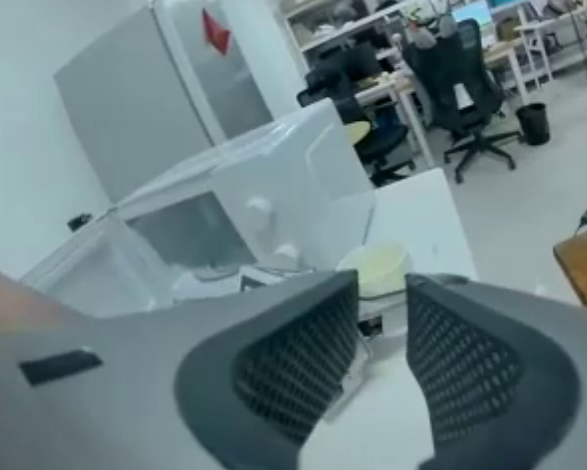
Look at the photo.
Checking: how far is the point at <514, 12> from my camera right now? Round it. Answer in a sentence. Along the camera's viewing axis, the point at <514, 12> is 204 cm out.
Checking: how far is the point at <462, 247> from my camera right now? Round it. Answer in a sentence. Along the camera's viewing axis, the point at <462, 247> is 41 cm out.
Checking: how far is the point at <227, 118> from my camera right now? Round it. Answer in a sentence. Along the camera's viewing axis, the point at <227, 118> is 92 cm out.
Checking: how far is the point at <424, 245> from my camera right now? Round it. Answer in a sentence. Along the camera's viewing axis, the point at <424, 245> is 46 cm out.
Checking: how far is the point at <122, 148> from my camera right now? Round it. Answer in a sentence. Along the camera's viewing axis, the point at <122, 148> is 99 cm out.
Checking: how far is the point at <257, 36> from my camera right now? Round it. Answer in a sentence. Along the camera's viewing axis, the point at <257, 36> is 241 cm out.
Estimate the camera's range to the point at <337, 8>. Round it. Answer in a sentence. The distance between the lens and the point at <337, 8> is 322 cm.
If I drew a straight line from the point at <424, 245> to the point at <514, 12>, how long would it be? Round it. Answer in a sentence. The point at <514, 12> lies at a distance from the point at <424, 245> of about 353 cm.
